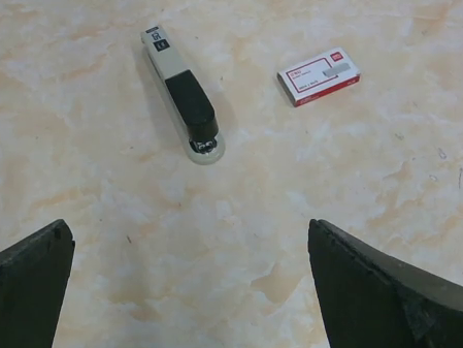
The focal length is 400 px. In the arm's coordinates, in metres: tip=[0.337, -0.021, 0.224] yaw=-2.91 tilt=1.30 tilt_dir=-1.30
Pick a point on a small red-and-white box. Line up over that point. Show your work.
Small red-and-white box: at (309, 80)
Spot straight below the gripper: (231, 302)
Gap right in the image ≈ 0.083 m
Gap up in the image ≈ 0.201 m
Image right, in the arm's axes = (cos(yaw), sin(yaw)) = (cos(-2.91), sin(-2.91)) = (-0.973, -0.230)
Image up, in the arm's axes = (-sin(yaw), cos(yaw)) = (0.230, -0.973)
Move = gap right · image right + gap up · image up = 0.083 · (-0.973, -0.230) + 0.201 · (0.230, -0.973) = (-0.035, -0.215) m
Target = tip + move = (0.337, -0.021) + (-0.035, -0.215) = (0.302, -0.236) m
Distance to move = √((-0.035)² + (-0.215)²) = 0.218 m
Lined up before moving (within 0.02 m)? 0.218 ≥ 0.02, so no
